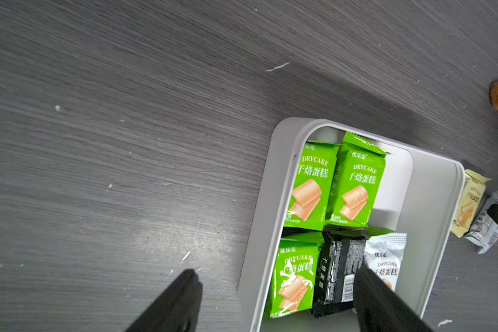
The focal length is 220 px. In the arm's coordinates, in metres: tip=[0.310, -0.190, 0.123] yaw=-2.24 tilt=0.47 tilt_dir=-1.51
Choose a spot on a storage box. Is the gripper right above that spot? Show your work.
Storage box: at (422, 182)
Where the gripper would land: (226, 201)
Error right in the picture ~ 0.215 m
Error up in the picture ~ 0.002 m
Picture right, in the arm's axes = (cos(yaw), sin(yaw)) = (cos(-2.24), sin(-2.24)) = (-0.620, -0.784)
Picture up, in the arm's axes = (-sin(yaw), cos(yaw)) = (0.784, -0.620)
Move = error right * picture right + error up * picture up = 0.215 * (-0.620, -0.784) + 0.002 * (0.784, -0.620) = (-0.132, -0.170) m
Target = tip + move = (0.310, -0.190) + (-0.132, -0.170) = (0.178, -0.360) m
Length of the move = sqrt((-0.132)**2 + (-0.170)**2) = 0.215 m
Lined up (within 0.02 m)? 0.215 >= 0.02, so no
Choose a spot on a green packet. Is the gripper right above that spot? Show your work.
Green packet: at (318, 161)
Where the gripper would land: (226, 201)
Error right in the picture ~ 0.071 m
Error up in the picture ~ 0.036 m
Picture right, in the arm's axes = (cos(yaw), sin(yaw)) = (cos(-2.24), sin(-2.24)) = (-0.620, -0.784)
Picture up, in the arm's axes = (-sin(yaw), cos(yaw)) = (0.784, -0.620)
Move = error right * picture right + error up * picture up = 0.071 * (-0.620, -0.784) + 0.036 * (0.784, -0.620) = (-0.016, -0.078) m
Target = tip + move = (0.310, -0.190) + (-0.016, -0.078) = (0.294, -0.268) m
Length of the move = sqrt((-0.016)**2 + (-0.078)**2) = 0.080 m
Lined up (within 0.02 m)? 0.080 >= 0.02, so no
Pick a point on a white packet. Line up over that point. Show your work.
White packet: at (385, 246)
Where the gripper would land: (226, 201)
Error right in the picture ~ 0.158 m
Error up in the picture ~ -0.055 m
Picture right, in the arm's axes = (cos(yaw), sin(yaw)) = (cos(-2.24), sin(-2.24)) = (-0.620, -0.784)
Picture up, in the arm's axes = (-sin(yaw), cos(yaw)) = (0.784, -0.620)
Move = error right * picture right + error up * picture up = 0.158 * (-0.620, -0.784) + (-0.055) * (0.784, -0.620) = (-0.141, -0.090) m
Target = tip + move = (0.310, -0.190) + (-0.141, -0.090) = (0.169, -0.280) m
Length of the move = sqrt((-0.141)**2 + (-0.090)**2) = 0.167 m
Lined up before moving (within 0.02 m)? 0.167 >= 0.02, so no
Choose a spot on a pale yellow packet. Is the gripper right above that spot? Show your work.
Pale yellow packet: at (476, 181)
Where the gripper would land: (226, 201)
Error right in the picture ~ 0.329 m
Error up in the picture ~ -0.008 m (measured in the arm's xy plane; from this camera angle, the point appears above the landing spot)
Picture right, in the arm's axes = (cos(yaw), sin(yaw)) = (cos(-2.24), sin(-2.24)) = (-0.620, -0.784)
Picture up, in the arm's axes = (-sin(yaw), cos(yaw)) = (0.784, -0.620)
Move = error right * picture right + error up * picture up = 0.329 * (-0.620, -0.784) + (-0.008) * (0.784, -0.620) = (-0.210, -0.253) m
Target = tip + move = (0.310, -0.190) + (-0.210, -0.253) = (0.100, -0.443) m
Length of the move = sqrt((-0.210)**2 + (-0.253)**2) = 0.329 m
Lined up (within 0.02 m)? 0.329 >= 0.02, so no
